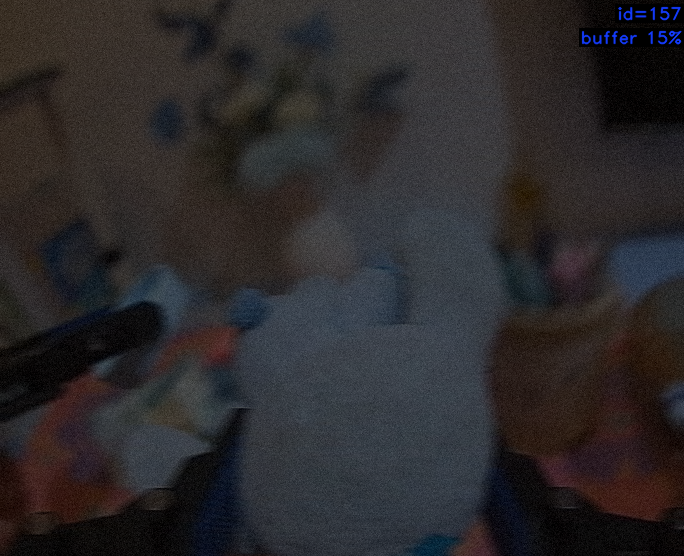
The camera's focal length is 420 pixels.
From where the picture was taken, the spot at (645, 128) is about 34.6 cm away.
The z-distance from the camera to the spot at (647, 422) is 23.5 cm.
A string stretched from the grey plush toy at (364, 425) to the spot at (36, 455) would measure 53.7 cm.
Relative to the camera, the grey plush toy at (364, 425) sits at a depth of 8.5 cm.
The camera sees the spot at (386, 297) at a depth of 13.1 cm.
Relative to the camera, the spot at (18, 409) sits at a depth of 11.1 cm.
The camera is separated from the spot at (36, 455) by 39.1 cm.
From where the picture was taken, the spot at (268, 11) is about 44.5 cm away.
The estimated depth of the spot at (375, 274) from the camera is 13.8 cm.
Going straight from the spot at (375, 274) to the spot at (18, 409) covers 13.9 cm.
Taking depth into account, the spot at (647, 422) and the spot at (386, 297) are 25.7 cm apart.
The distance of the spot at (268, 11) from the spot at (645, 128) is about 46.7 cm.
